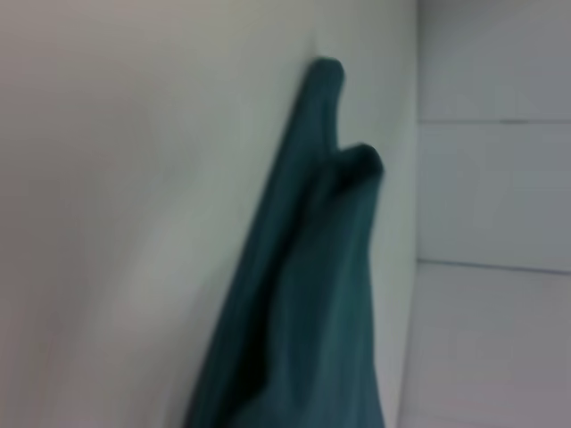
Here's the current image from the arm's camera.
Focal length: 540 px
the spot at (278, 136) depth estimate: 255 millimeters
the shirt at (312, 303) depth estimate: 245 millimeters
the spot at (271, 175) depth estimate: 248 millimeters
